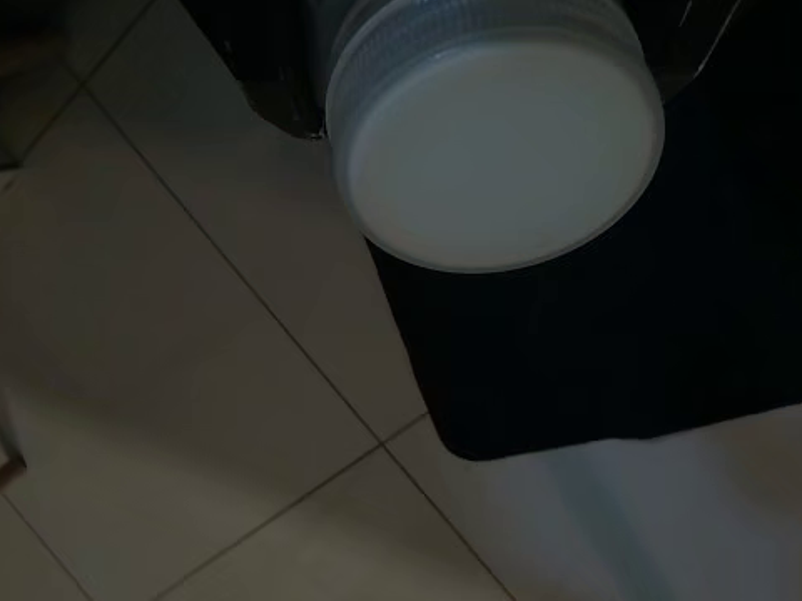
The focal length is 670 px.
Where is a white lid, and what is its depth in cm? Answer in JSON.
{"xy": [495, 124], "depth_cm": 6.2}
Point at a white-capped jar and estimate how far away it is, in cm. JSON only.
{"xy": [485, 84], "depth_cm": 5.9}
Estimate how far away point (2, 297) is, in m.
0.90
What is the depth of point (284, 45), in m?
0.07
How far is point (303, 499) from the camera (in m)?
0.85
